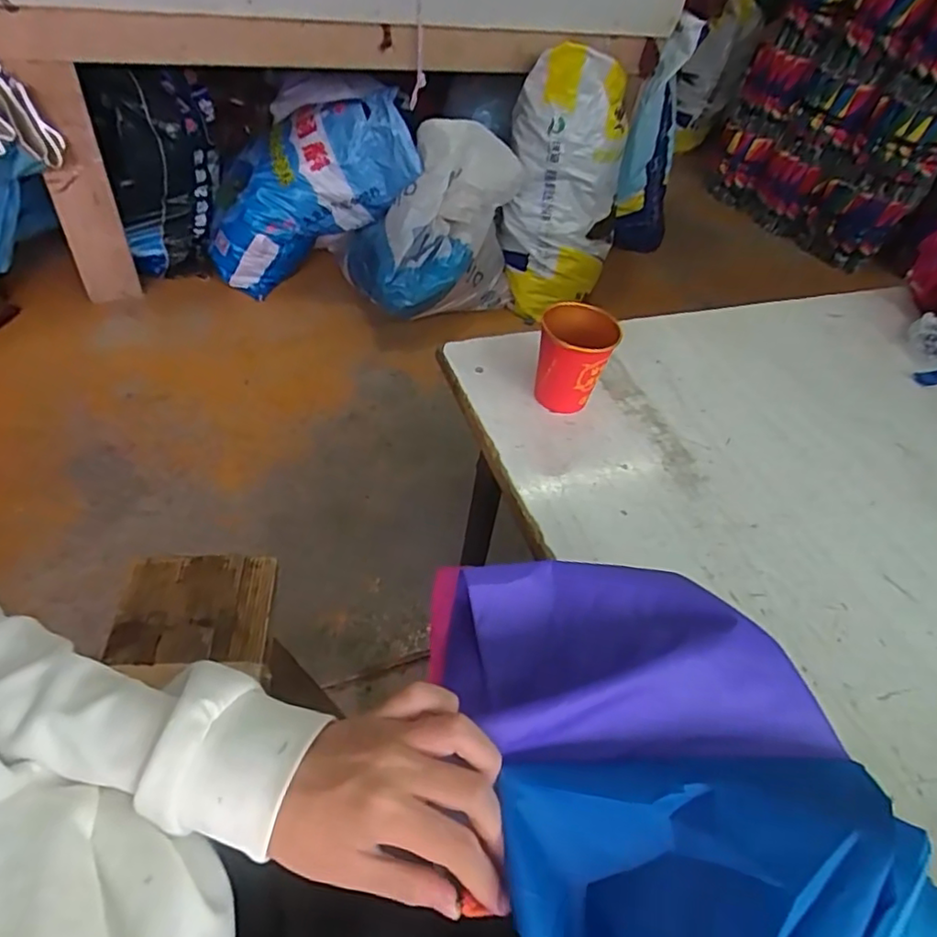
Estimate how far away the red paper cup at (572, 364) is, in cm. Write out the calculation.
Edge pixels: (574, 302), (574, 413)
Physical span ~ 10.5 cm
Span in the image = 413 - 302 = 111 px
Focal length ~ 620 px
Depth = focal length * physical span / span in the image = 620 * 10.5 / 111 = 58.6 cm
